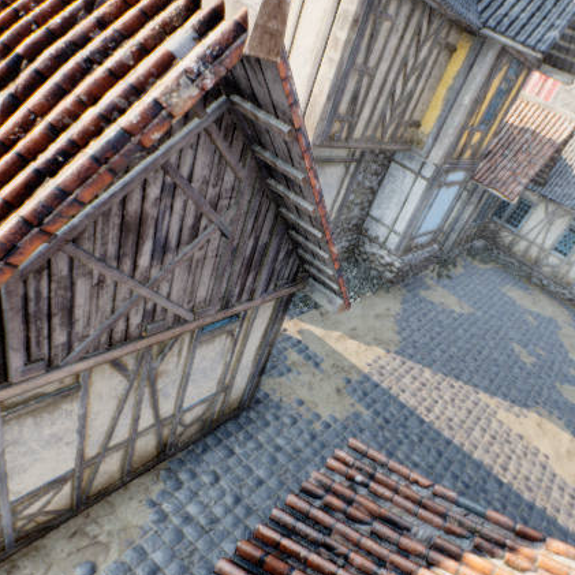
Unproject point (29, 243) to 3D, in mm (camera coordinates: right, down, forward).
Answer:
(-1239, -192, 2276)

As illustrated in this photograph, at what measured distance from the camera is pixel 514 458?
9.09 metres

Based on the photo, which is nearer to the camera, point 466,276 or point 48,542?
point 48,542

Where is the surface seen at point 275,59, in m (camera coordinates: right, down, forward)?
(-0.06, -1.29, 2.73)

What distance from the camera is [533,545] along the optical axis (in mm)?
2924

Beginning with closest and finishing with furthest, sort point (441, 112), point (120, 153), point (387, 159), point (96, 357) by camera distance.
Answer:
1. point (120, 153)
2. point (96, 357)
3. point (441, 112)
4. point (387, 159)

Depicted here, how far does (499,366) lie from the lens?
483 inches

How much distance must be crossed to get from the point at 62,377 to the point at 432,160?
11035mm

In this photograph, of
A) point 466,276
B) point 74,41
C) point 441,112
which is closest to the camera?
point 74,41

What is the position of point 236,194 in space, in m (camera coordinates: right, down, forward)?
(-0.45, -0.82, 4.21)

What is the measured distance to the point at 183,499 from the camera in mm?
6221

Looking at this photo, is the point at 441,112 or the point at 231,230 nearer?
the point at 231,230

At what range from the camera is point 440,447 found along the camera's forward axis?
870cm

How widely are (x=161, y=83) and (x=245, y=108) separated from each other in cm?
104

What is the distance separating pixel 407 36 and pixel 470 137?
4.55 meters

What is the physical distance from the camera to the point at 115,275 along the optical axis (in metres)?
3.62

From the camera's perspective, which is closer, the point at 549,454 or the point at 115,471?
the point at 115,471

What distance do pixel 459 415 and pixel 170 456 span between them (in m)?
6.67

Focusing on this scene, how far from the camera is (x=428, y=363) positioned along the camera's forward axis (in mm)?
11205

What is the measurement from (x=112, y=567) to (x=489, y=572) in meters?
4.62

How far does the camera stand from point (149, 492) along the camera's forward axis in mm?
6178

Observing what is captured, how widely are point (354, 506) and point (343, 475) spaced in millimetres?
305

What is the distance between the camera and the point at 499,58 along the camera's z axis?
11.0 m
